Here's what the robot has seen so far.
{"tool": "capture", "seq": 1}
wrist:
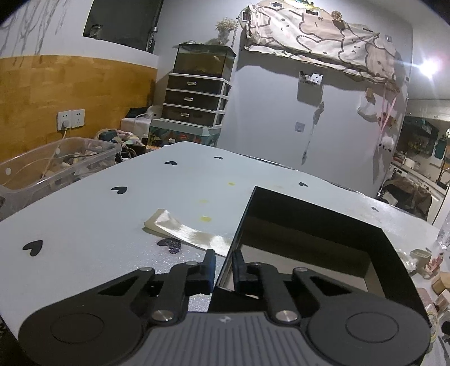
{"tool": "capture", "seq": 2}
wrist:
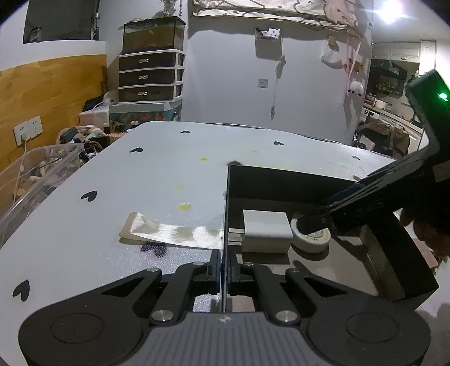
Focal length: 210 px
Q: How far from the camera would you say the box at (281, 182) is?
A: Looks like 251mm.
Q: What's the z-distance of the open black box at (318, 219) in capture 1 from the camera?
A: The open black box at (318, 219) in capture 1 sits about 264mm away.
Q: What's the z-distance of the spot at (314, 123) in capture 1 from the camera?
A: Its depth is about 1129mm.
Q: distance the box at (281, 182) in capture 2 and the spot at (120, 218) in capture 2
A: It comes to 210mm.
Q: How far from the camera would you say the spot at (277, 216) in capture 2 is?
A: Its depth is about 232mm.
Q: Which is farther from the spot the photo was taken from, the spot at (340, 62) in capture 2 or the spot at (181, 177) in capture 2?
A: I'd go with the spot at (340, 62) in capture 2.
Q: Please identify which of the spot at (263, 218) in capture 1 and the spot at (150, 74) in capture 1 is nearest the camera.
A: That's the spot at (263, 218) in capture 1.
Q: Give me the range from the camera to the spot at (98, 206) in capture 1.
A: Roughly 272mm.
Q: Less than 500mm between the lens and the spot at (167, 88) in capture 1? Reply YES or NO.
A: NO
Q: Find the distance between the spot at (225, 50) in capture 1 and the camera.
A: It's 923mm away.
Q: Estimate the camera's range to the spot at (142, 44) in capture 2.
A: Close to 809mm.
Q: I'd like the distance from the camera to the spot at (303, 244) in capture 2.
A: 222mm.
